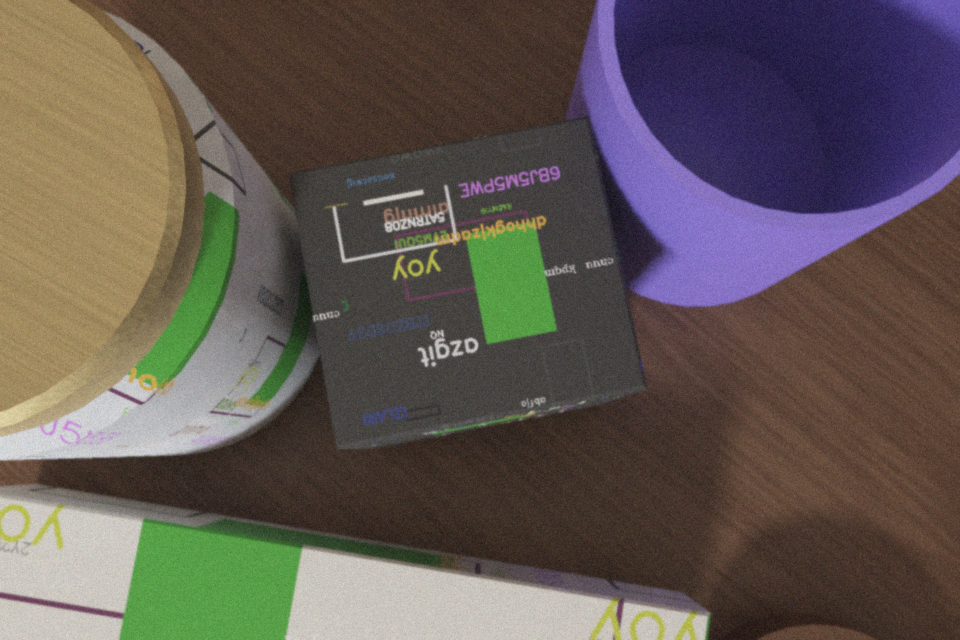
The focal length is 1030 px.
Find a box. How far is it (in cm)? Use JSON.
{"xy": [465, 285], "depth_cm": 21.4}
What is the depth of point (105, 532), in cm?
25.1
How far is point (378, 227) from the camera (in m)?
0.216
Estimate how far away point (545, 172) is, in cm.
21.7
